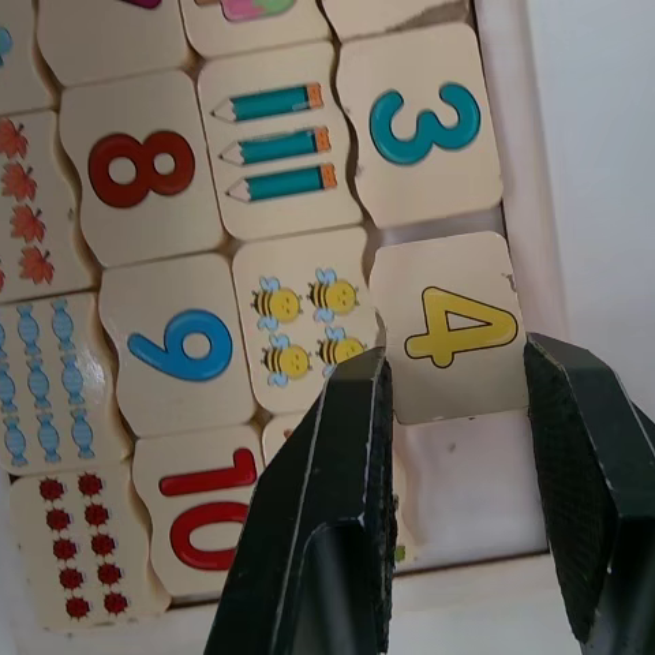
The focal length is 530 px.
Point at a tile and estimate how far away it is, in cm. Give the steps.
Pixel: (412, 94)
Endpoints: (401, 34), (435, 217)
Size in pixels = sqrt((435 - 401)^2 + (217 - 34)^2) = 186 px
Actual size ≈ 3.5 cm
Depth = focal length * actual size / size in pixels = 530 * 3.5 / 186 = 10.0 cm
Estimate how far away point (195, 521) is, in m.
0.113
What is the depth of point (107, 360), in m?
0.109
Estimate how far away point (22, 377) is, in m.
0.110
